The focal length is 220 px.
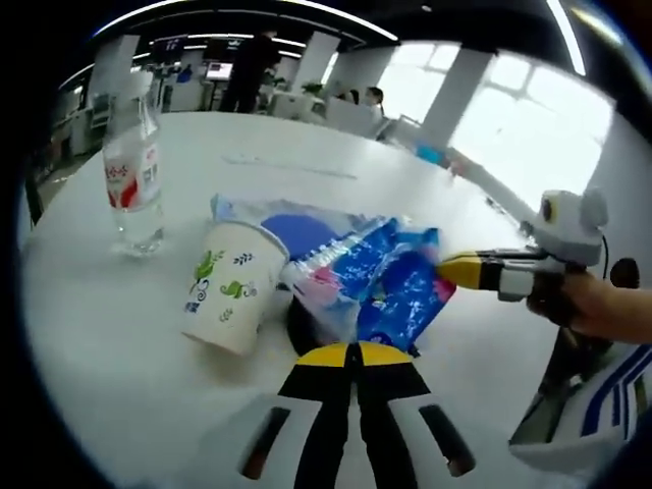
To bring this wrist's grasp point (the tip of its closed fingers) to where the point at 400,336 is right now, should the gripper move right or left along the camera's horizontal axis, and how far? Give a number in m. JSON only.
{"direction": "right", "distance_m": 0.041}

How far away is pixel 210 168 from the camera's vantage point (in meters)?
0.313

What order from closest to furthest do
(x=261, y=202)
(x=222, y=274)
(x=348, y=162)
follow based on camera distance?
(x=222, y=274)
(x=261, y=202)
(x=348, y=162)

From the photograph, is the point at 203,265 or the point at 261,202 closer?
the point at 203,265

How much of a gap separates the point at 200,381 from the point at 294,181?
1.139ft

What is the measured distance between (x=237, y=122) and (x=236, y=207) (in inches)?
22.80

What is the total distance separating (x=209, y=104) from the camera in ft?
7.125

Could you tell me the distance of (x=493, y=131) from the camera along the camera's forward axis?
5.836ft

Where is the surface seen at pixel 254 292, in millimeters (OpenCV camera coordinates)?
(-57, 25, 121)

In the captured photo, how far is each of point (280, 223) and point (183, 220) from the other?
0.424 feet

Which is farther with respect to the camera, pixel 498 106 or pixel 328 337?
pixel 498 106

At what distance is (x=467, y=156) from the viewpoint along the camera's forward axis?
2152 mm

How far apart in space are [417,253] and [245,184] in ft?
0.923

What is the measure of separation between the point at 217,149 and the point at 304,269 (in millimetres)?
424

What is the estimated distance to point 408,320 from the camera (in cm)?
15.9

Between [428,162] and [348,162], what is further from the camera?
[428,162]

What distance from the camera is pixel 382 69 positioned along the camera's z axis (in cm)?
320.7

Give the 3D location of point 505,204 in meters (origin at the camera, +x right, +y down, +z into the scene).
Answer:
(1.678, -0.502, 1.806)

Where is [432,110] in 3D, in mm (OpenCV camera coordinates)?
(1215, -2019, 2441)

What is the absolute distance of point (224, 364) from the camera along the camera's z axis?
0.128 metres

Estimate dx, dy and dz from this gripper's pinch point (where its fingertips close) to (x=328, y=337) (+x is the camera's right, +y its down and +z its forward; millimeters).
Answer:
(-10, 7, 12)

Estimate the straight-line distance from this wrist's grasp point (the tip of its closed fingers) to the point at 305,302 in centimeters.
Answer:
3.5

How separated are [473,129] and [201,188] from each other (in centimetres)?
283.3

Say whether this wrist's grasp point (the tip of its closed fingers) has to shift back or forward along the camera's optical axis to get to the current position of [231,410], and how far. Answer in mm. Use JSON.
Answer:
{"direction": "back", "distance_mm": 20}

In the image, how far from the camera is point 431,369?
0.616 feet

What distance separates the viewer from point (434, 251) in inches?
7.81

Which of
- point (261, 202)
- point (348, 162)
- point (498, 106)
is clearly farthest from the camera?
point (498, 106)
